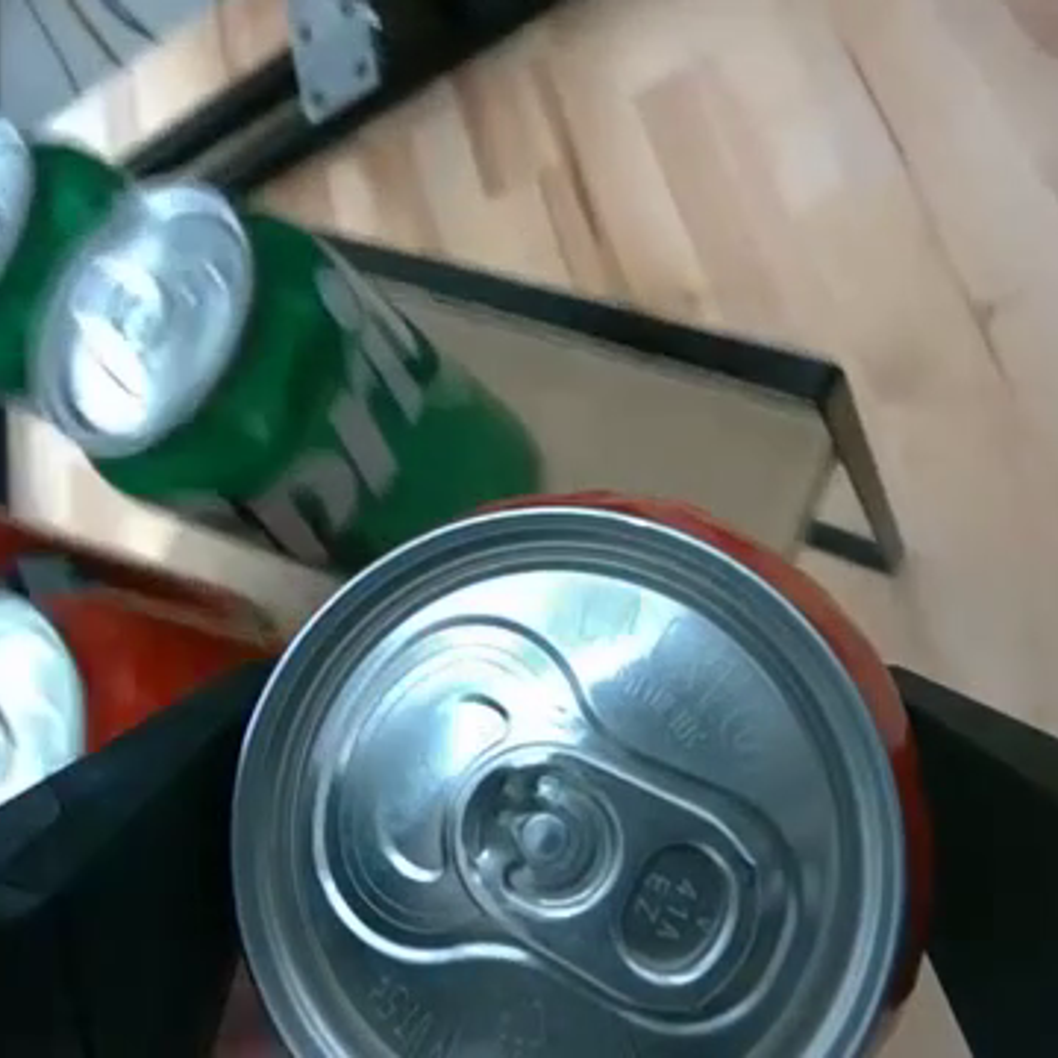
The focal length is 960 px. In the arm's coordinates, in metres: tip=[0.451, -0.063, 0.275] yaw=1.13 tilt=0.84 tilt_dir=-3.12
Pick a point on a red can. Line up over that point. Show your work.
Red can: at (571, 792)
Where the gripper would land: (572, 703)
Offset right in the image ≈ 0.010 m
Offset up in the image ≈ -0.013 m
Image right, in the arm's axes = (cos(yaw), sin(yaw)) = (cos(1.13), sin(1.13)) = (0.427, 0.904)
Image up, in the arm's axes = (-sin(yaw), cos(yaw)) = (-0.904, 0.427)
Move = offset right · image right + offset up · image up = 0.010 · (0.427, 0.904) + (-0.013) · (-0.904, 0.427) = (0.016, 0.003) m
Target = tip + move = (0.451, -0.063) + (0.016, 0.003) = (0.467, -0.060) m
Distance to move = √(0.016² + 0.003²) = 0.016 m
Lined up before moving (within 0.02 m)? 0.016 < 0.02, so yes
